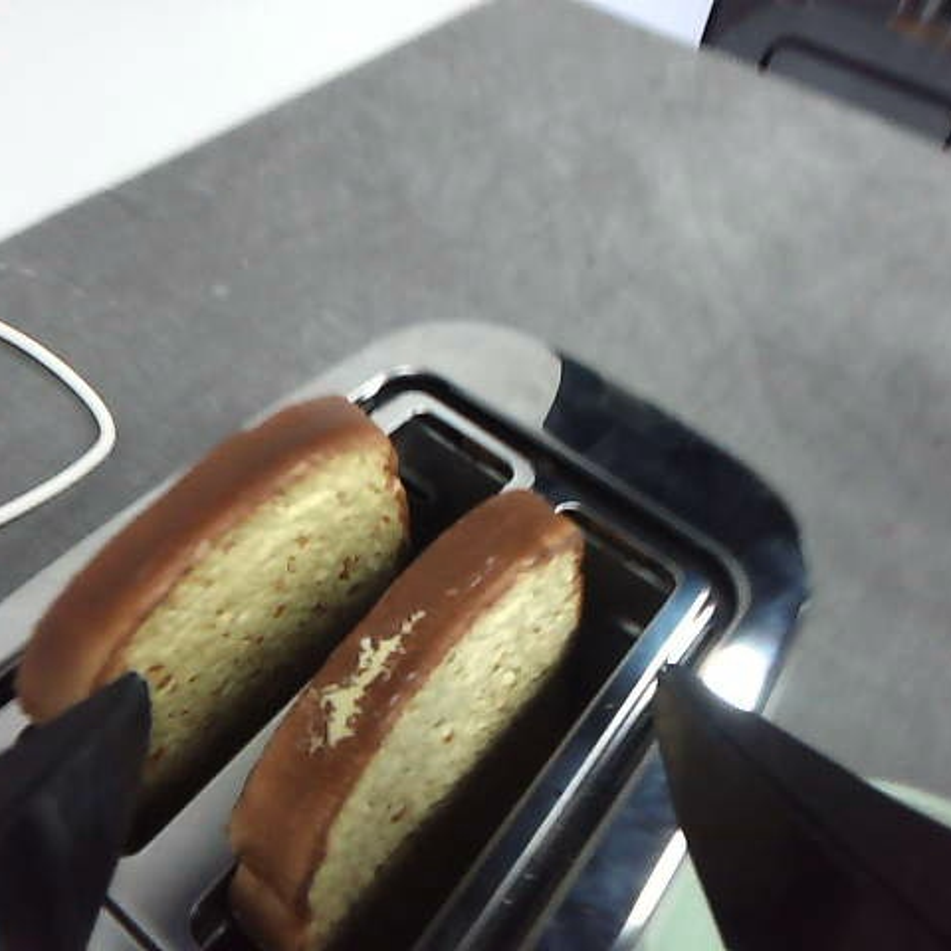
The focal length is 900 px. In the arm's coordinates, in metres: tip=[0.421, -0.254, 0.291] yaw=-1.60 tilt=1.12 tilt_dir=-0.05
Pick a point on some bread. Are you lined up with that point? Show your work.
Bread: pixel (436, 672)
Going straight down, the gripper lands at: (398, 934)
Gap right in the picture ≈ 0.006 m
Gap up in the picture ≈ 0.026 m
Picture right, in the arm's axes = (cos(yaw), sin(yaw)) = (cos(-1.60), sin(-1.60)) = (-0.029, -1.000)
Picture up, in the arm's axes = (-sin(yaw), cos(yaw)) = (1.000, -0.029)
Move = gap right * picture right + gap up * picture up = 0.006 * (-0.029, -1.000) + 0.026 * (1.000, -0.029) = (0.026, -0.007) m
New position = tip + move = (0.421, -0.254) + (0.026, -0.007) = (0.447, -0.261) m
Distance to move = sqrt(0.026^2 + (-0.007)^2) = 0.027 m
Lined up (within 0.02 m)? 0.027 >= 0.02, so no
